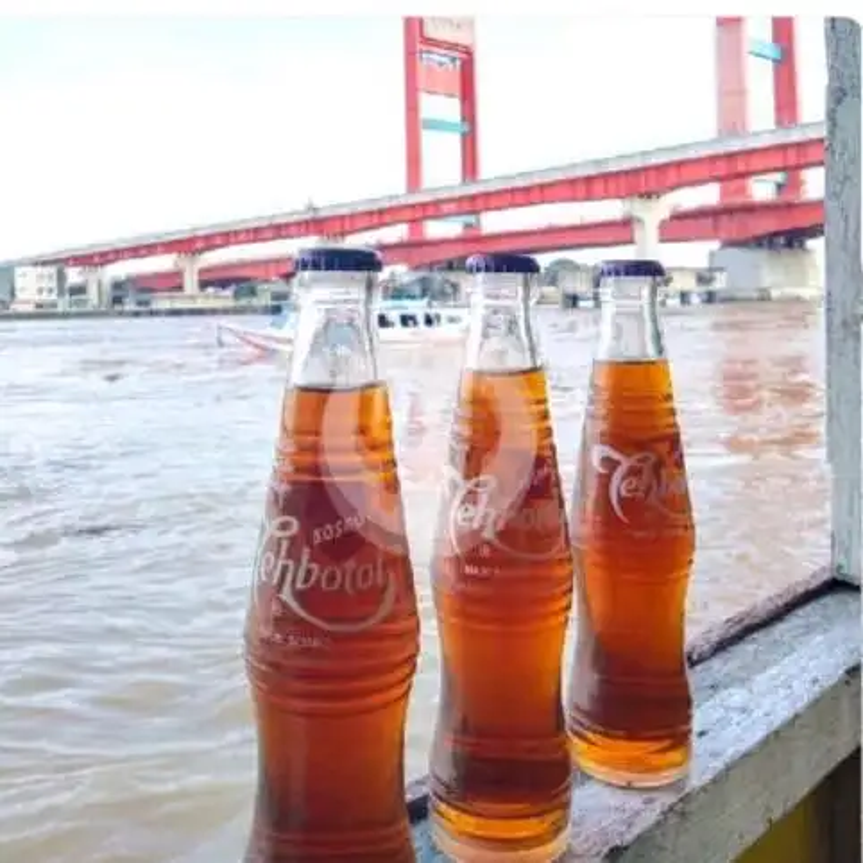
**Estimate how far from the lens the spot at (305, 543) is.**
630 mm.

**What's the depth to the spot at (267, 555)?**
633 mm.

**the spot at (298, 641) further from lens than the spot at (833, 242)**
No.

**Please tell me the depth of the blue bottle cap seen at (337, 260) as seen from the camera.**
631 mm.

